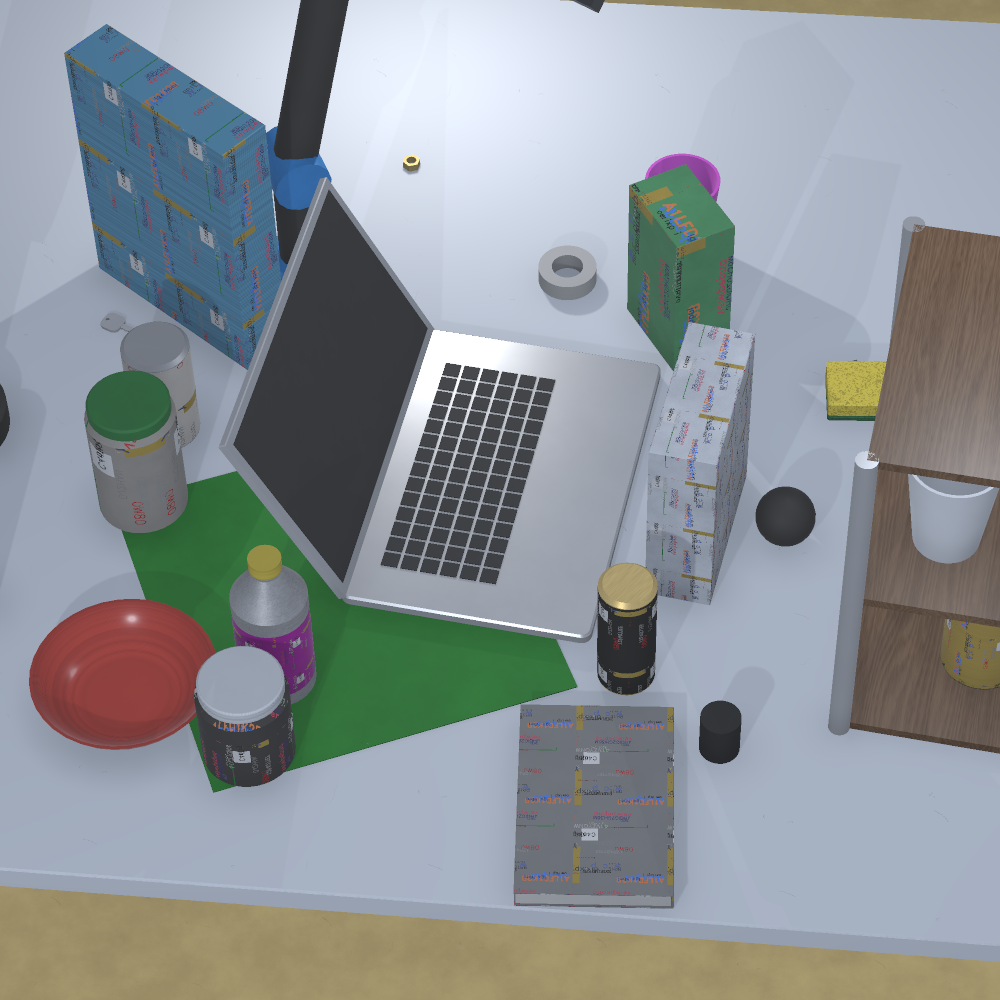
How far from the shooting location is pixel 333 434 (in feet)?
9.776

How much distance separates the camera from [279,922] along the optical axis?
3.770 m

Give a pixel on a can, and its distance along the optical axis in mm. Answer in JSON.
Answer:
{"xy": [626, 628], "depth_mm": 2810}

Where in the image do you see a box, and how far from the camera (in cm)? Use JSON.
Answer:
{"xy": [699, 461], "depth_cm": 280.5}

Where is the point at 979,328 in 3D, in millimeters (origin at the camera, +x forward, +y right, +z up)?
(2675, 404, 145)

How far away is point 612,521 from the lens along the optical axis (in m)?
3.006

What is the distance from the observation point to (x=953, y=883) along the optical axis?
2.752 m

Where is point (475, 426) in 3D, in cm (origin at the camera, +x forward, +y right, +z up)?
(308.6, -2.4, 7.1)

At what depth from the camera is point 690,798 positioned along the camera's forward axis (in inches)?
110.83

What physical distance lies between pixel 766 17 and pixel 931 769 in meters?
1.014

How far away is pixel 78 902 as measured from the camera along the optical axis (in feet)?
12.445

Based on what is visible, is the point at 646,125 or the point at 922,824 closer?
the point at 922,824

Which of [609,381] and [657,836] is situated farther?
[609,381]

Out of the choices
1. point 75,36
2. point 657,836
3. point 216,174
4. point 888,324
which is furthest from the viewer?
point 75,36

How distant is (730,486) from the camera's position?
115.64 inches

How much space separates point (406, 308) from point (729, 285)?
0.319 m

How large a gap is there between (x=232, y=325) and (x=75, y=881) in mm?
619

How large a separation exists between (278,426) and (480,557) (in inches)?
9.21

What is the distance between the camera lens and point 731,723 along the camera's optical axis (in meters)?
2.811
